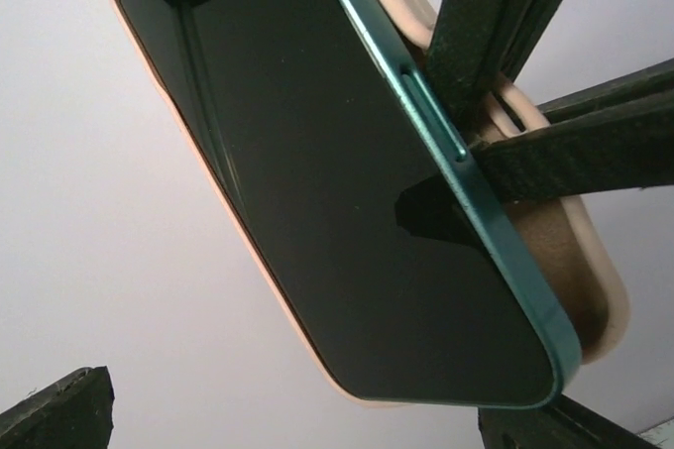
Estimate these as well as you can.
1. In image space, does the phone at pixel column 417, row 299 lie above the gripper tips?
yes
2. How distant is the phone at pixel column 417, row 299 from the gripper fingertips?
0.035 meters
